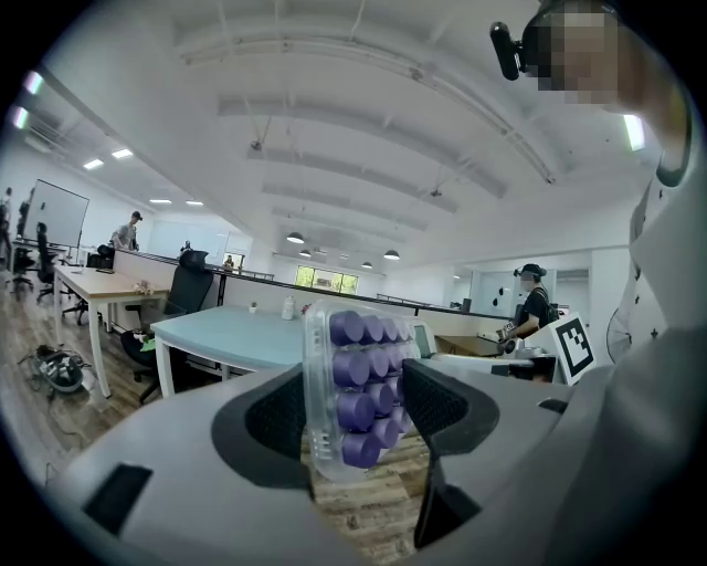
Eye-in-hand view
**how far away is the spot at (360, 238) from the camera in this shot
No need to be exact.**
Approximately 6.45 m.

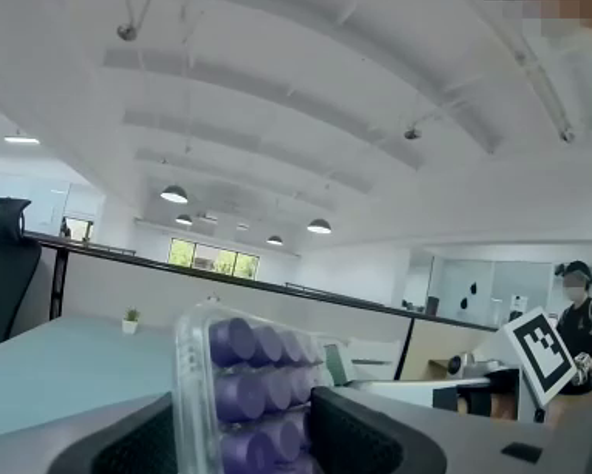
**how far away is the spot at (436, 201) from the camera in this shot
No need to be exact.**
Approximately 4.27 m.

